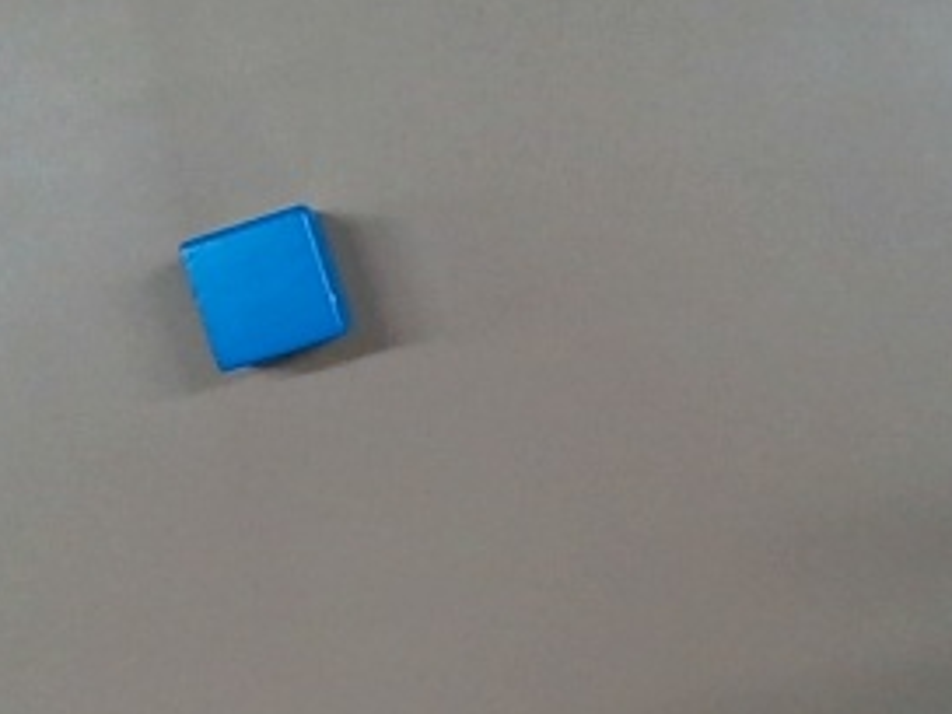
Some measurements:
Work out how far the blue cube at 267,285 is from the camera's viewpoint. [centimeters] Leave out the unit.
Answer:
49.3
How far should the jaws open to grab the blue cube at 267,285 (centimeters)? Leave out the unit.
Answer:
5.2
